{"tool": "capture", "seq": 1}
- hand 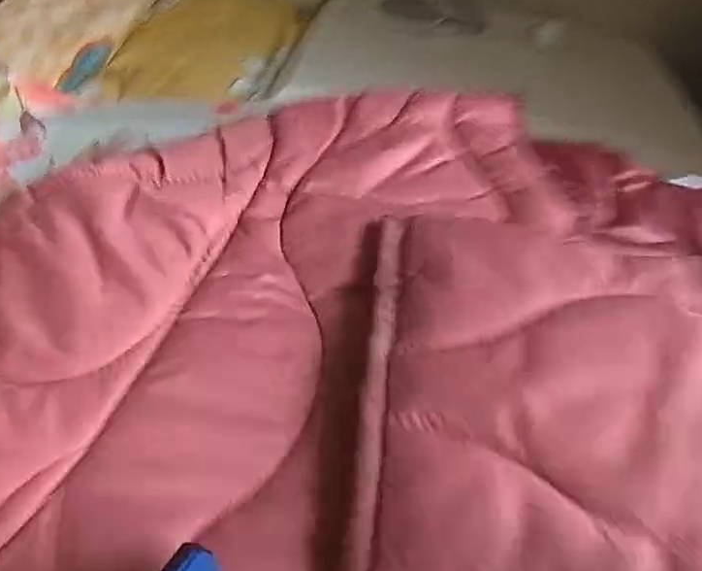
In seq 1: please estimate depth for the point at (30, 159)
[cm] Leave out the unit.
26.5

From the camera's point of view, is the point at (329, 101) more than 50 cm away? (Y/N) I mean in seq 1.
N

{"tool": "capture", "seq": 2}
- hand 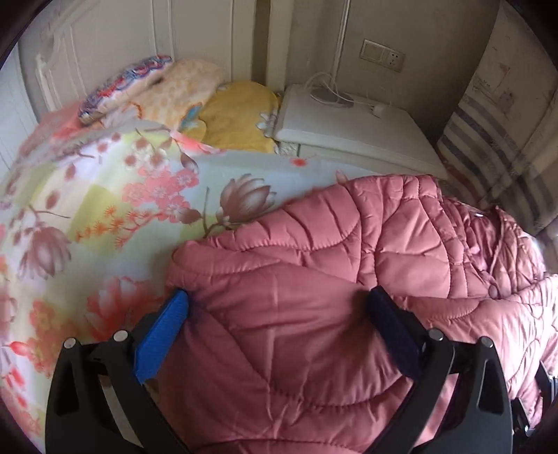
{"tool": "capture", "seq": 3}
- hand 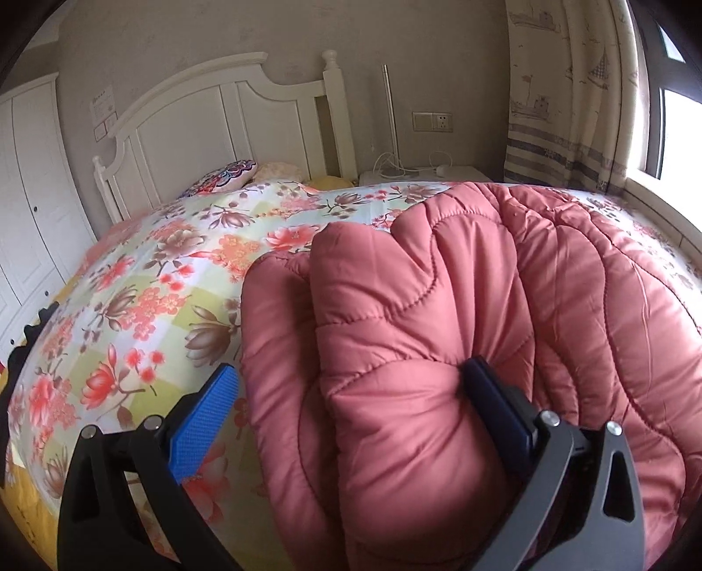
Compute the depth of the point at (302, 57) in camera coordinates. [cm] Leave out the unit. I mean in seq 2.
59.3

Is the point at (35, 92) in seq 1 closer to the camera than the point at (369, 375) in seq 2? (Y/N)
N

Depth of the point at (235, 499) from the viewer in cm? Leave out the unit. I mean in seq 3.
12.0

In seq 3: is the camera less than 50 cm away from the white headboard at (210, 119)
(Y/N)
N

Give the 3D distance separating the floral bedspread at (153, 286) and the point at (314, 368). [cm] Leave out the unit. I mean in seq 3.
26.0

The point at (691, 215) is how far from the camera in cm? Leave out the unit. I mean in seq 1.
23.9

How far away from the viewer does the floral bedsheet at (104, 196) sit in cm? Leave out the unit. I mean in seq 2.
14.5

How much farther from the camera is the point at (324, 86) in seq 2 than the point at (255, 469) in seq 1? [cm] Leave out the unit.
52.1

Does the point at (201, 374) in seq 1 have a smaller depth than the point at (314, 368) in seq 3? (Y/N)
N

